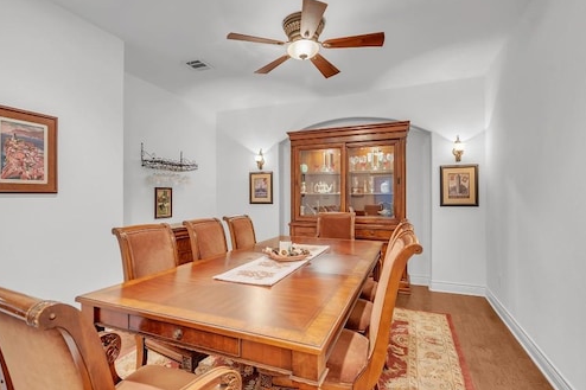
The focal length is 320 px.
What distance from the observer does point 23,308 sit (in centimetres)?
59

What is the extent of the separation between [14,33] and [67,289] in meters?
1.93

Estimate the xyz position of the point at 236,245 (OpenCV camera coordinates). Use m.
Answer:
(-0.52, 0.47, 2.91)

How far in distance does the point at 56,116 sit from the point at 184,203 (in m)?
2.37

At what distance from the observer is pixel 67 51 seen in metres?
2.50

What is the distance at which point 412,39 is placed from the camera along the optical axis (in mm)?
3122

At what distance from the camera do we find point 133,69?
366 centimetres

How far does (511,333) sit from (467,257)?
4.23 feet

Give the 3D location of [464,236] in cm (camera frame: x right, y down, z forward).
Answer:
(210, 52, 414)

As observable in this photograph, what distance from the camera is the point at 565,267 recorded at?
205cm

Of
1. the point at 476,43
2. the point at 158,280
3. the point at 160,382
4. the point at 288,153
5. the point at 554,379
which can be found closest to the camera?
the point at 160,382

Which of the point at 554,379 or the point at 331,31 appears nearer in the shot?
the point at 554,379

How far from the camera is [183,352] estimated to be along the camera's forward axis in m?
1.64

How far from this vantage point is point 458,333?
2.93 meters

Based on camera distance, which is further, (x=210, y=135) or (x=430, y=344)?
(x=210, y=135)

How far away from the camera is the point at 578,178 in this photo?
6.27 ft

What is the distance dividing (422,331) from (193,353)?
216cm

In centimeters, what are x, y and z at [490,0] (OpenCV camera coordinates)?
(148, -147, 257)

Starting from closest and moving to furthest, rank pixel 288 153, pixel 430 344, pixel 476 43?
1. pixel 430 344
2. pixel 476 43
3. pixel 288 153

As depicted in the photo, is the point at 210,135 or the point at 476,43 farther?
the point at 210,135

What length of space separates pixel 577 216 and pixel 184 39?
3.23m

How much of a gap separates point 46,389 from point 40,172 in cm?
214

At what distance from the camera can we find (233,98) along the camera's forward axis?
15.9 feet
